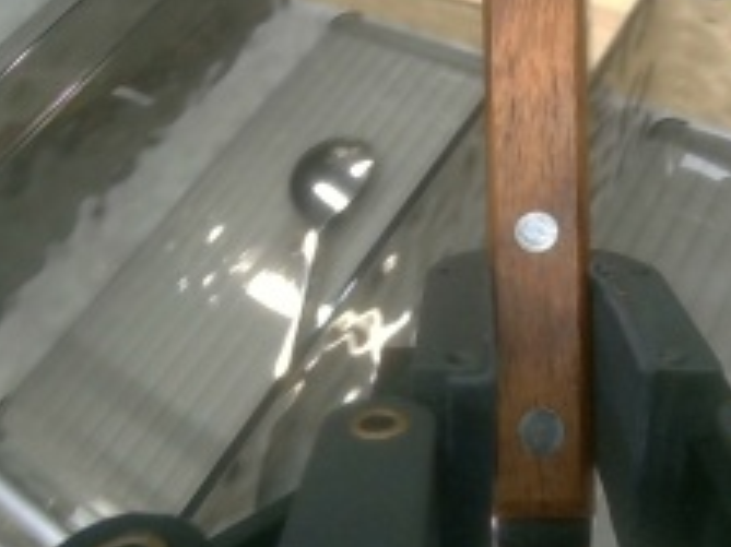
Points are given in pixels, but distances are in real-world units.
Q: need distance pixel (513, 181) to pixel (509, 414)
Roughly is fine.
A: Just about 3 cm.
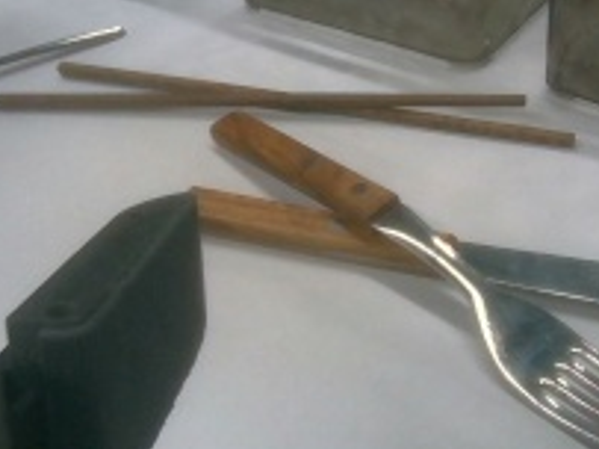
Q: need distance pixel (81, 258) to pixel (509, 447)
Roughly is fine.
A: Just about 12 cm.
